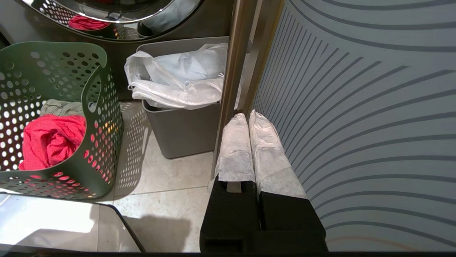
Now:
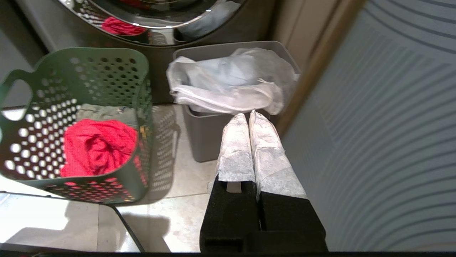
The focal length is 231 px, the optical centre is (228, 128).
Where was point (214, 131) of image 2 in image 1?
[177, 126]
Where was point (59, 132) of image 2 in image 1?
[19, 128]
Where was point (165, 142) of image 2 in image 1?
[135, 139]
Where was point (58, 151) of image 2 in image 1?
[17, 146]
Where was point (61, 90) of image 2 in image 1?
[22, 85]
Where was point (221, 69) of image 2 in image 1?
[181, 64]
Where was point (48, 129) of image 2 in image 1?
[6, 123]
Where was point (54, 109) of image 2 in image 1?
[13, 104]
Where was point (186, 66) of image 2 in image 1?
[145, 61]
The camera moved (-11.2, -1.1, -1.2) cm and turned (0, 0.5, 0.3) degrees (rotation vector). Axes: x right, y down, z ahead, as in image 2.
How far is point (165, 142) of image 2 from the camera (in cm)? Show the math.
Match in image 1: (135, 139)
Lens distortion: small
Corrected for the turn = (135, 139) rotated by (0, -0.5, -0.3) degrees = (133, 140)
Shift in x = 133 − 165 = -32 px
Pixels from centre = 133 − 228 = -95 px
Depth = (focal length × move right − pixels from centre × move ahead) ÷ shift = (231 × (-11.2) − (-95) × (-1.2)) ÷ (-32) = (-2587.2 − 114) ÷ (-32) = -2701.2 ÷ (-32) = 84.4 cm
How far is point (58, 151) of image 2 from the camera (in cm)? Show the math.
Match in image 1: (17, 146)
Lens distortion: small
Corrected for the turn = (17, 146) rotated by (0, -0.5, -0.3) degrees = (13, 147)
Shift in x = 13 − 58 = -45 px
Pixels from centre = 13 − 228 = -215 px
Depth = (focal length × move right − pixels from centre × move ahead) ÷ shift = (231 × (-11.2) − (-215) × (-1.2)) ÷ (-45) = (-2587.2 − 258) ÷ (-45) = -2845.2 ÷ (-45) = 63.2 cm
